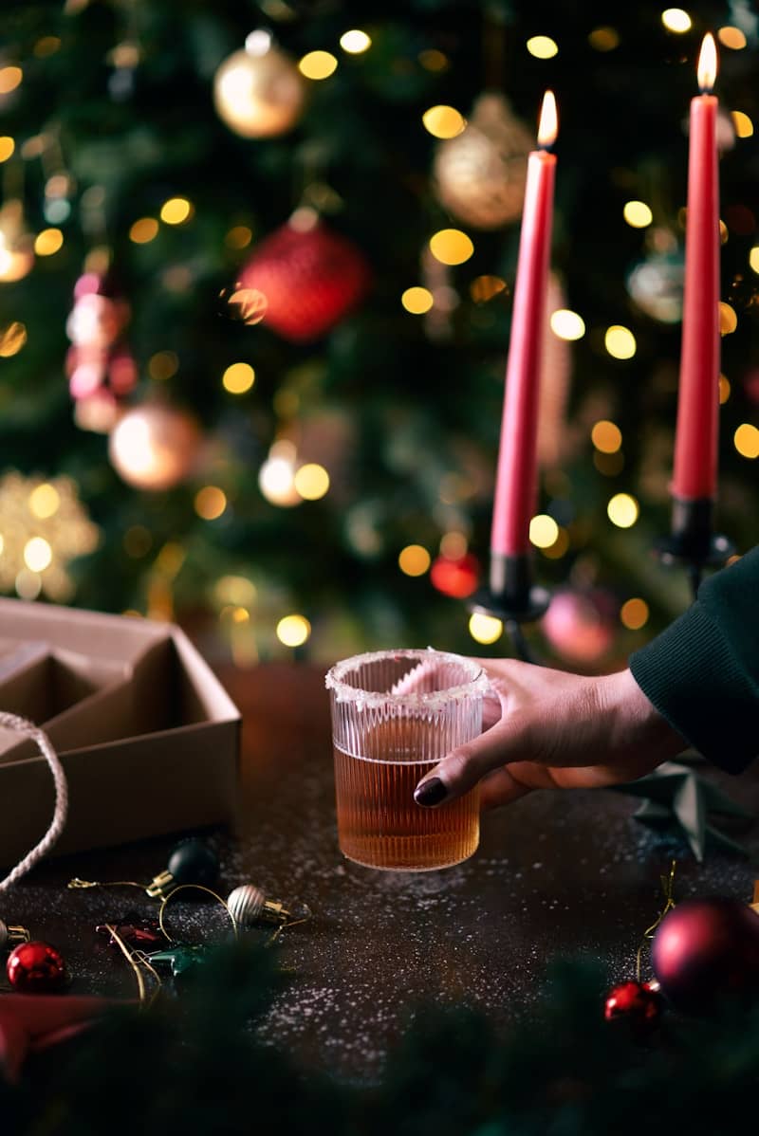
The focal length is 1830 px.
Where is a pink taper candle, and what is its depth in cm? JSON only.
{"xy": [525, 354], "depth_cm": 85.6}
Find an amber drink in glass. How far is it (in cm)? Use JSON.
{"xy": [401, 755], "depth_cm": 82.2}
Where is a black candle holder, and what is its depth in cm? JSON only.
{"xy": [512, 598], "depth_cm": 87.8}
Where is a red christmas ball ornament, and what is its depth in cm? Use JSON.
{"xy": [304, 279], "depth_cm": 140.3}
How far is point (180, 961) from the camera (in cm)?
78.8
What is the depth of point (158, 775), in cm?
87.5
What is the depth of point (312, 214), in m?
1.443
